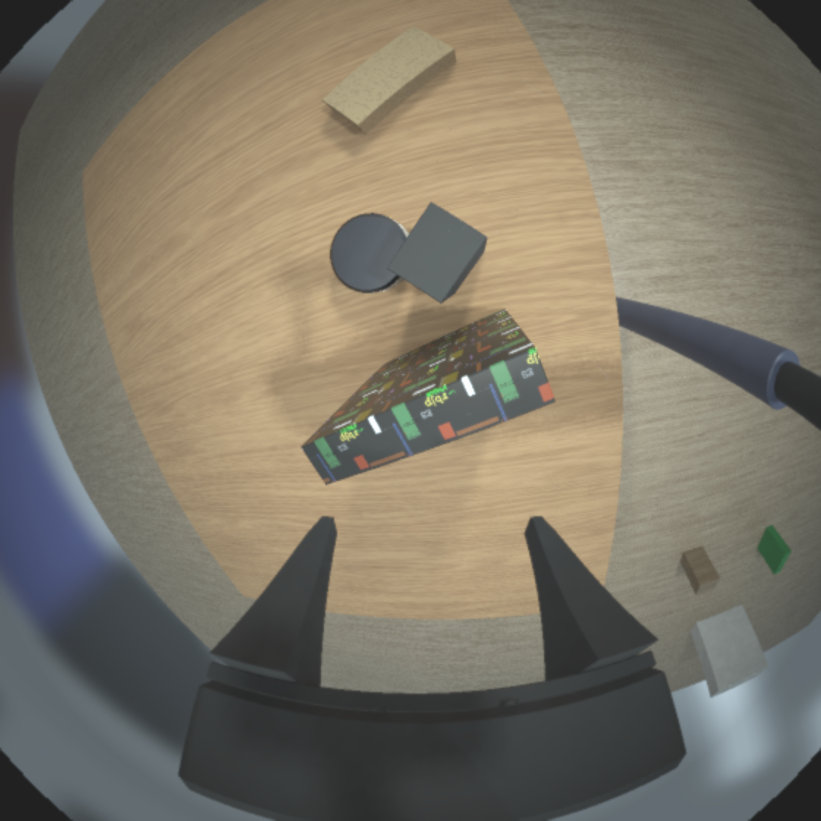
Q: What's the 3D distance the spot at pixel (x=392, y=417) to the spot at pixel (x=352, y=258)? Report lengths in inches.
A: 8.2
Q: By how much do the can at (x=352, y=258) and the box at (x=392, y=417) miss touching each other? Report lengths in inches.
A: 2.8
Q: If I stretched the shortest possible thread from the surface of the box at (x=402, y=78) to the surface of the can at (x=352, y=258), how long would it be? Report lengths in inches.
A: 4.2
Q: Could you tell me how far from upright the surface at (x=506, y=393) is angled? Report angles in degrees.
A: 90
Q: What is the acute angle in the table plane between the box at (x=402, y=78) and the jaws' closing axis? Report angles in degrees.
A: 44
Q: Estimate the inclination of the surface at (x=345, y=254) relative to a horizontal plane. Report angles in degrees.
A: 0
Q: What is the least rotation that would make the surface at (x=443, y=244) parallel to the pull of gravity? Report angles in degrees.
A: 90
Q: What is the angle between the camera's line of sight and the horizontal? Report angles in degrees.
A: 64
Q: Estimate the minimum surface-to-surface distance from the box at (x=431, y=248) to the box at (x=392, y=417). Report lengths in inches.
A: 1.4
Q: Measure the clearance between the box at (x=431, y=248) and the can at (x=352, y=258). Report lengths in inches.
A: 0.4
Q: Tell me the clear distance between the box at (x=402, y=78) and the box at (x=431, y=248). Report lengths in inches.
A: 6.0
